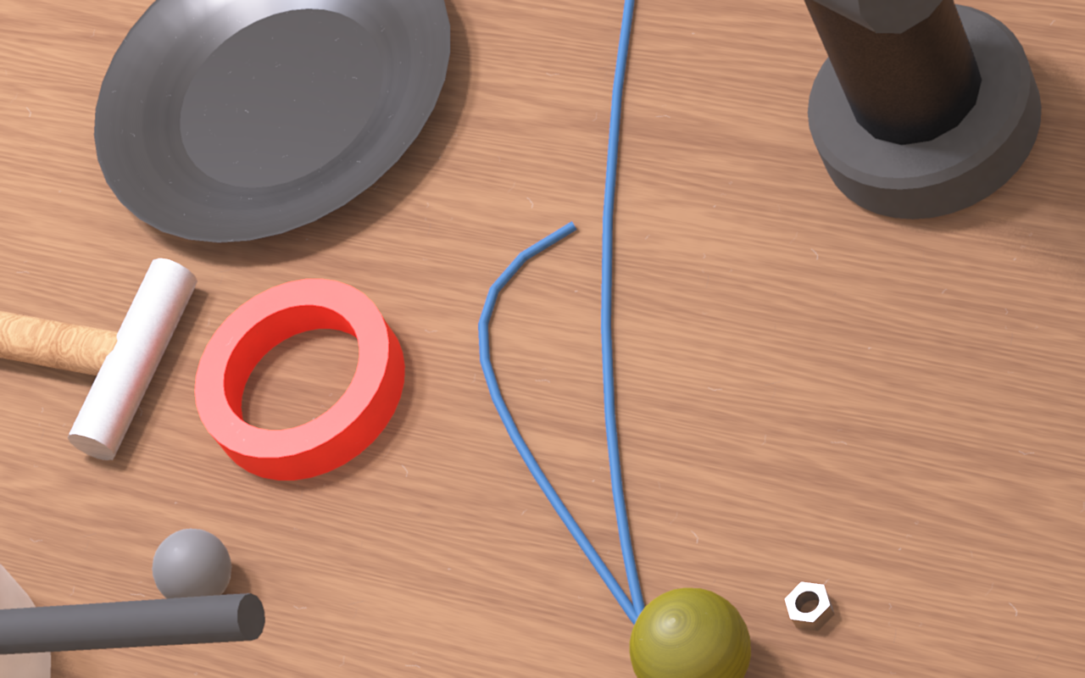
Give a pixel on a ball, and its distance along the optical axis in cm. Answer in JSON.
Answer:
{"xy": [191, 564], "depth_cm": 170.1}

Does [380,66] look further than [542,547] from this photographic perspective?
Yes

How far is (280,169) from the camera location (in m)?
1.865

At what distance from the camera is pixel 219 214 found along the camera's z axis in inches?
72.81

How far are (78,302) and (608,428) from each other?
1.106 feet

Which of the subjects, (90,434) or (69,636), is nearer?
(69,636)

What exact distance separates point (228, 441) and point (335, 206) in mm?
149

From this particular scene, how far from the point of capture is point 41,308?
187.3 cm

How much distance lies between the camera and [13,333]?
6.025ft

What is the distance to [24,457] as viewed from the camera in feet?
5.976

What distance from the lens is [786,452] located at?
65.58 inches

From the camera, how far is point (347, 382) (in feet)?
5.830

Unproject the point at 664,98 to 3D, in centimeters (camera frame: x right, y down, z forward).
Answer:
(6.4, -12.7, 180.8)

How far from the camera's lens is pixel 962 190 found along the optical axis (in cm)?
169.1

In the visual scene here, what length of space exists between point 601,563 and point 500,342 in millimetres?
153

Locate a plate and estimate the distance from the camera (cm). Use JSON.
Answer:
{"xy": [264, 108], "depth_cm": 189.2}

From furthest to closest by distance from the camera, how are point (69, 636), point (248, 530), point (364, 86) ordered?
point (364, 86), point (248, 530), point (69, 636)

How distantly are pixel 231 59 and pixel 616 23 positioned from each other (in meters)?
0.227

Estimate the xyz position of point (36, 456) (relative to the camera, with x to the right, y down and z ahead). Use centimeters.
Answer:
(-26.9, 6.3, 181.9)
